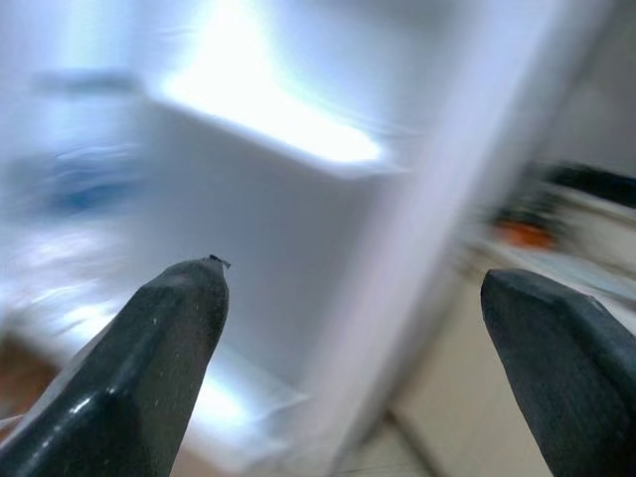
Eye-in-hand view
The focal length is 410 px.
Estimate how far from the lens point x=584, y=214 is.
(1) 860 mm
(2) 463 mm
(3) 249 mm
1
Checking: how far is point x=109, y=329 from my camera right now?
(1) 42 mm
(2) 17 mm
(3) 67 mm
(4) 27 mm
3
Of the two, point x=178, y=324 and point x=597, y=134, which is closest to the camera?
(1) point x=597, y=134
(2) point x=178, y=324
2
How far from the camera would you say point x=527, y=287 is?
(1) 128 mm
(2) 56 mm
(3) 84 mm
3
What distance is point x=177, y=397 from the camera at?
(1) 113 mm
(2) 179 mm
(3) 72 mm
3
Taking 40 mm as the threshold, is point x=173, y=301 beyond it from the camera?
(1) Yes
(2) No
1
what's the real distance point x=177, y=397 to point x=173, y=301
(1) 17 mm
(2) 36 mm
1
